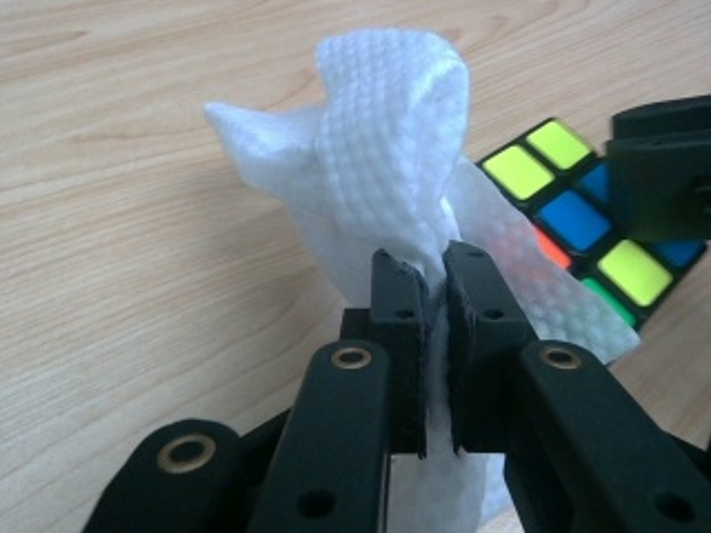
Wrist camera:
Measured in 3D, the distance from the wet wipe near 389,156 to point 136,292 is 10.9 centimetres.
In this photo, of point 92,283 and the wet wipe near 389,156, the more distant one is point 92,283.
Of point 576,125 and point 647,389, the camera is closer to point 647,389.
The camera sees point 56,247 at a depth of 15.5 centimetres.
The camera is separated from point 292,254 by 16.6 centimetres.
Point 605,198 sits 12.2 centimetres from the camera.
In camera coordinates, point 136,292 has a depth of 15.1 centimetres.
